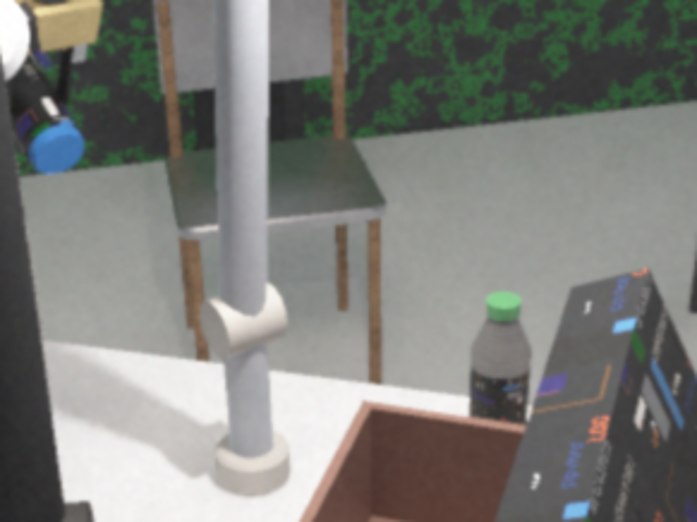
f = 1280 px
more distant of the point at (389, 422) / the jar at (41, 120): The jar at (41, 120)
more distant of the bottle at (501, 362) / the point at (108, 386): The point at (108, 386)
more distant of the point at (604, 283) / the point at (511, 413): The point at (511, 413)
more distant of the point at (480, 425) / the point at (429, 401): The point at (429, 401)
